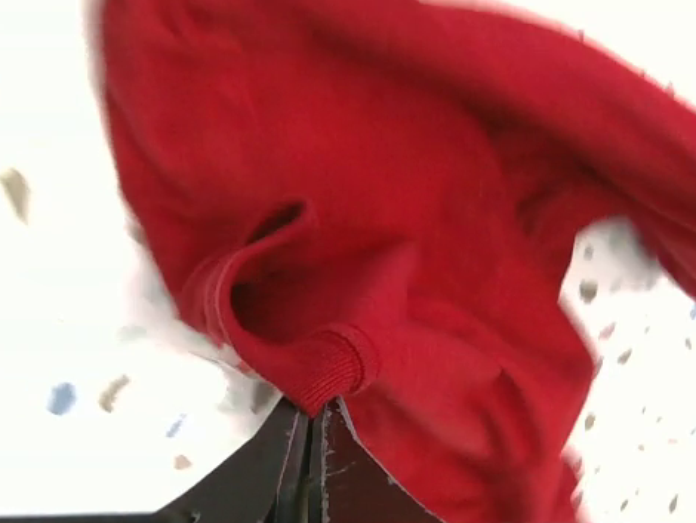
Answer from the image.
Input: Does the surface at (662, 60) appear deeper in the image than the surface at (283, 516)? True or false?
Output: True
Input: Work out how far the surface at (631, 257) is from the surface at (98, 314).
Output: 371 mm
Input: Report the point-to-point distance between the surface at (288, 101) and the surface at (662, 60).
Output: 307 mm
Input: the depth at the surface at (98, 314)?
Output: 261 mm
Input: How far away from the viewer does the surface at (111, 217) sit?
Output: 262 mm
Input: Looking at this photo, what's the depth of the surface at (211, 412)?
Output: 288 mm
